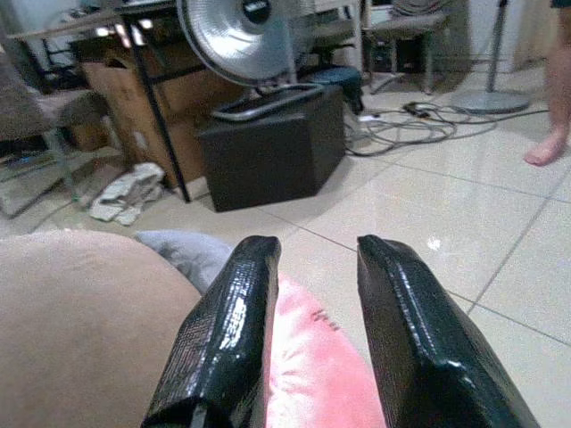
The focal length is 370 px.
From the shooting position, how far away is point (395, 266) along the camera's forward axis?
0.075 m

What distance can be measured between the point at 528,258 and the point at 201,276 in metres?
0.797

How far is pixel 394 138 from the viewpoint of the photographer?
1.516 m

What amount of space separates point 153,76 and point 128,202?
0.448 m

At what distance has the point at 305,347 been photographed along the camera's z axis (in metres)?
0.373

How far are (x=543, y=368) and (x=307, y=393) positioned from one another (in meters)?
0.568

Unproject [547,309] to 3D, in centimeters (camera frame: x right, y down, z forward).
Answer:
(54.0, 20.3, 76.5)

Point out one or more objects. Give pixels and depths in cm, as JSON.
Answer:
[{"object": "pink fabric", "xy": [312, 366], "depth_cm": 36.3}]

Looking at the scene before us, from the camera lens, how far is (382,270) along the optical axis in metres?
0.077

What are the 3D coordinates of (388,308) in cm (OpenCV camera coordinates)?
(1.9, 1.9, 7.2)

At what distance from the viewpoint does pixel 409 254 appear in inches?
3.23

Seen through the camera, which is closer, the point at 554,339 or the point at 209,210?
the point at 554,339

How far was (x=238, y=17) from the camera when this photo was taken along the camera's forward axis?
105.5 centimetres

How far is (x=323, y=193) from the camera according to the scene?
1229mm

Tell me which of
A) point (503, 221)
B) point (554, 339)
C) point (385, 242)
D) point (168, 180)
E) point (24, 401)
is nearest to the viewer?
point (385, 242)

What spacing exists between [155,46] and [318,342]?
111.2 cm

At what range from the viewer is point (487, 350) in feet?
0.197

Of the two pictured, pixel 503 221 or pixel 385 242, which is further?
pixel 503 221
